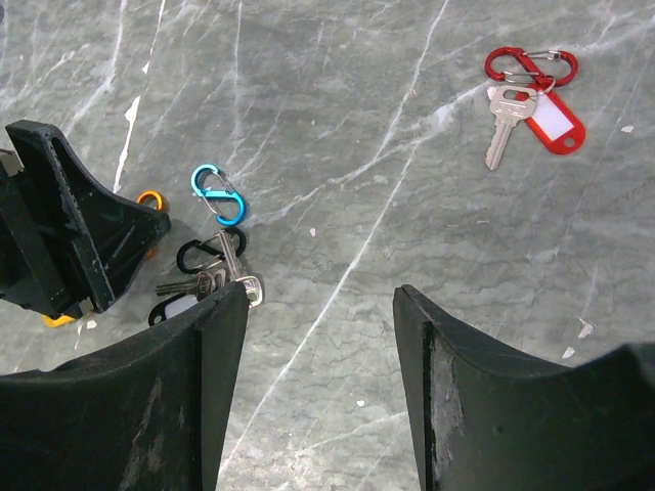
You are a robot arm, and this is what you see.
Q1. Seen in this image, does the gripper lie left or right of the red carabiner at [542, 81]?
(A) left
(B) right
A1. (A) left

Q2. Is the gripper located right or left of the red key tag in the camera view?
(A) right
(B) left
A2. (B) left

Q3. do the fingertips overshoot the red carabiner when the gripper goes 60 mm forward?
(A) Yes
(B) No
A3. (B) No

